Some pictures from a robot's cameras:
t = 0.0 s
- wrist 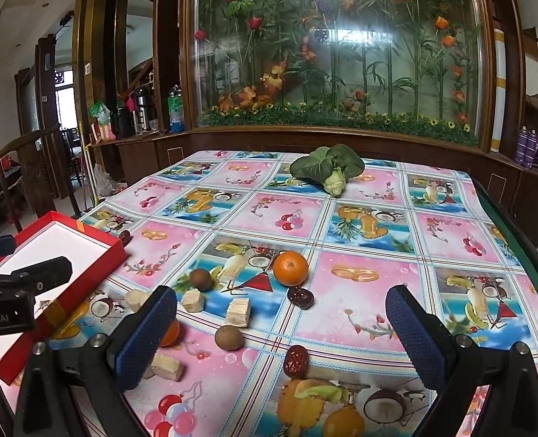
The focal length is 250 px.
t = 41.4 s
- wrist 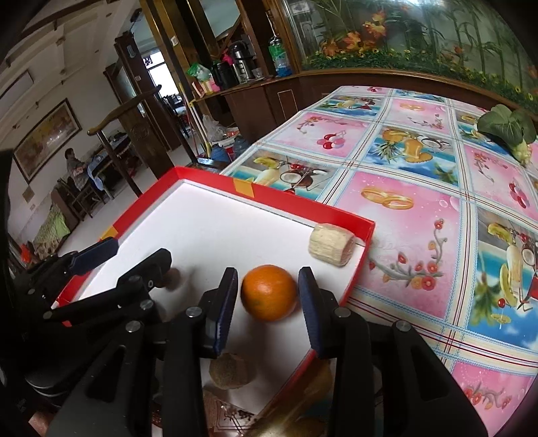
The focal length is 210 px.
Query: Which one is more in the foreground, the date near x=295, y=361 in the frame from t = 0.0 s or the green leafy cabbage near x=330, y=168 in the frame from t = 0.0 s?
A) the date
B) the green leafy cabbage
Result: A) the date
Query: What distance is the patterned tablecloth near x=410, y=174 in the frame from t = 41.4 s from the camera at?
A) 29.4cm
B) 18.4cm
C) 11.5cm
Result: B) 18.4cm
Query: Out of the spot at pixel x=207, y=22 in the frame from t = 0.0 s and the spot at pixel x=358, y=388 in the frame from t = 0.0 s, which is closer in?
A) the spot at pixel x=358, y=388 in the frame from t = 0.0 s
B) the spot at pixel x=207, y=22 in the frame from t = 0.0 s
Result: A) the spot at pixel x=358, y=388 in the frame from t = 0.0 s
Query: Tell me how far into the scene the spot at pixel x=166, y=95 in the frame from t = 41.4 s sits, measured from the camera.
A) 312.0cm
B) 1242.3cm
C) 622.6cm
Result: A) 312.0cm
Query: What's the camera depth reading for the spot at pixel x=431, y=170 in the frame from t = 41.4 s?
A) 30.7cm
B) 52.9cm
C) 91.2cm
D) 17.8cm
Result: D) 17.8cm
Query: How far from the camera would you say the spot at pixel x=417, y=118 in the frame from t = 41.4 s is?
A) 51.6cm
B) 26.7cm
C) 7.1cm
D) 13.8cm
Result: B) 26.7cm
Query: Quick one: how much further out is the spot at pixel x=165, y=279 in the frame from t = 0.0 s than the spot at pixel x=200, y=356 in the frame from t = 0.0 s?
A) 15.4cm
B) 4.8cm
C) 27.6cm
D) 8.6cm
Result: D) 8.6cm
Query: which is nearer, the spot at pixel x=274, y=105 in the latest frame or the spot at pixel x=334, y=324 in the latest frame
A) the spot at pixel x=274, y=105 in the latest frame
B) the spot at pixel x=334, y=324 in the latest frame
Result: B) the spot at pixel x=334, y=324 in the latest frame
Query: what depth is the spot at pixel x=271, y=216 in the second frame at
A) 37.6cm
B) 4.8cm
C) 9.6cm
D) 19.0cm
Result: D) 19.0cm
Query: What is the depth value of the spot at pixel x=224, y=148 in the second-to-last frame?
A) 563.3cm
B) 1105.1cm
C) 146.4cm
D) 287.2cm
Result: C) 146.4cm
